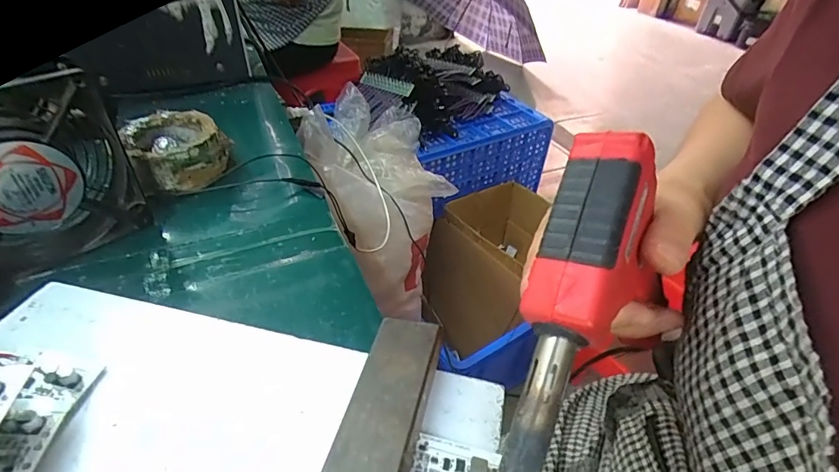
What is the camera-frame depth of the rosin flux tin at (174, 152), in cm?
39.1
